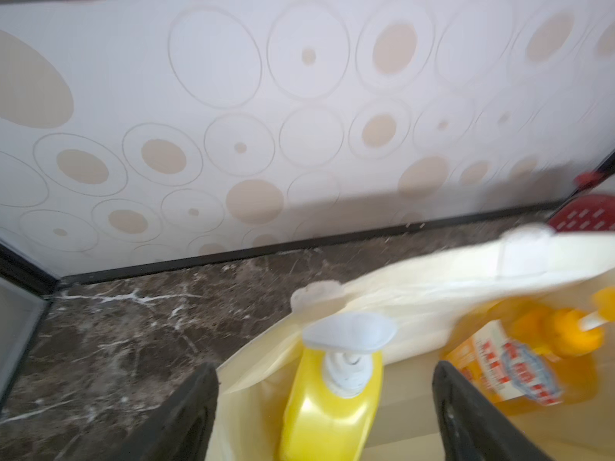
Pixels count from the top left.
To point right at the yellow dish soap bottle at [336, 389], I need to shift 1 cm right and 9 cm down.
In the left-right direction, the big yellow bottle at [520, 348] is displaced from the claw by 18 cm right.
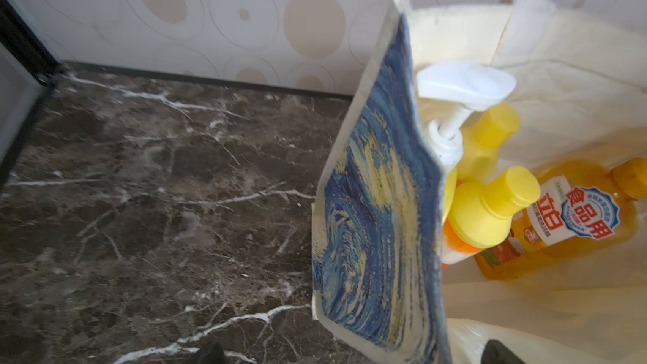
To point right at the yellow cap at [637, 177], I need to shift 27 cm right and 1 cm up.
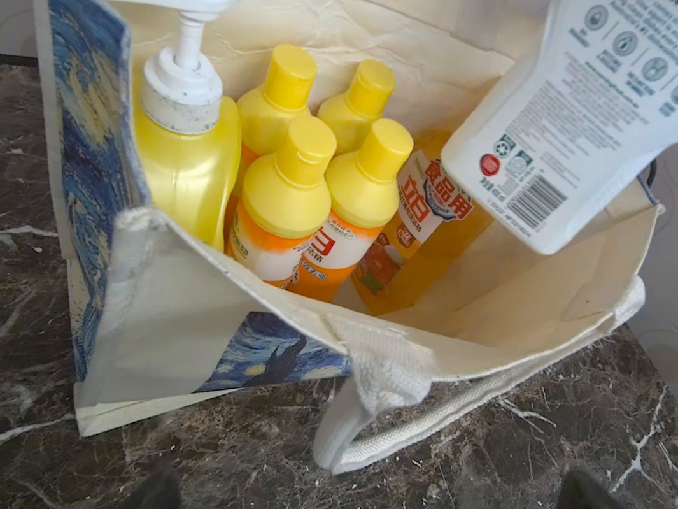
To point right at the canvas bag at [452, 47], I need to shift 6 cm right and 7 cm up.
